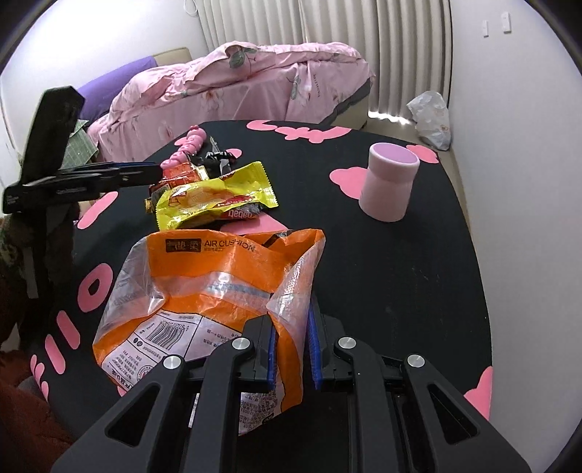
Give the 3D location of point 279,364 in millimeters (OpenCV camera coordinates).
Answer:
(-5, 52, 89)

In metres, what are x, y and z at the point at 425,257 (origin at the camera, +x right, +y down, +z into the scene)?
(0.121, 0.012, 0.179)

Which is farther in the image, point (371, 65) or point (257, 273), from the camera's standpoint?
point (371, 65)

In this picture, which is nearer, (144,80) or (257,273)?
(257,273)

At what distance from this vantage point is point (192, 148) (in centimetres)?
31.2

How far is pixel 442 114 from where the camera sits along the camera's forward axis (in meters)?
1.156

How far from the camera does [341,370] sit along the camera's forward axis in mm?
66

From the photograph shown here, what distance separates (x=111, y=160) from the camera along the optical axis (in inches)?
46.00

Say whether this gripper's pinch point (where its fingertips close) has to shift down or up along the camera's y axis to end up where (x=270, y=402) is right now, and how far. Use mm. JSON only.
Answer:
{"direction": "down", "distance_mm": 40}

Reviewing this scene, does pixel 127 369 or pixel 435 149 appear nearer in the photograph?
pixel 127 369

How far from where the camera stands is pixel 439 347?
0.401 feet

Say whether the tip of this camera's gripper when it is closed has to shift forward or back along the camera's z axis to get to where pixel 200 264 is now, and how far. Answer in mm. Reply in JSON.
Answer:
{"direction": "forward", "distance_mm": 25}

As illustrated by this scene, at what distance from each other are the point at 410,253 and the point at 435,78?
2167 mm

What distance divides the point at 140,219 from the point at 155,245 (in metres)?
0.116

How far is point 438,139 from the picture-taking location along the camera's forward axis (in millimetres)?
1249

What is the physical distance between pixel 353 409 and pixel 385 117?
2.306 metres

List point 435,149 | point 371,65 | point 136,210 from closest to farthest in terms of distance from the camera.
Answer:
point 136,210, point 435,149, point 371,65

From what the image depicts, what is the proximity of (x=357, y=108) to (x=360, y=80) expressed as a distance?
0.194 meters

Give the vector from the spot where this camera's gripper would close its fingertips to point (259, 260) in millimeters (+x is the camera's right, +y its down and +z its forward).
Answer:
(-22, -26, 19)

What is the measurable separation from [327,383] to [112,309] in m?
0.159

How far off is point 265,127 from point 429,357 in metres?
0.442

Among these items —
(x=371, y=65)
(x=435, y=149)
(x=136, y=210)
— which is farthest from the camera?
(x=371, y=65)

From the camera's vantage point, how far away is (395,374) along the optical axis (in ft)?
0.208

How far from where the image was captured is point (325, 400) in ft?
0.358

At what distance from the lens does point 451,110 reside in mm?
1260

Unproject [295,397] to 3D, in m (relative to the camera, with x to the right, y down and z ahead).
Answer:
(0.002, 0.079, 0.097)

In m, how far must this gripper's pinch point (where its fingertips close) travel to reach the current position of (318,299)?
0.035
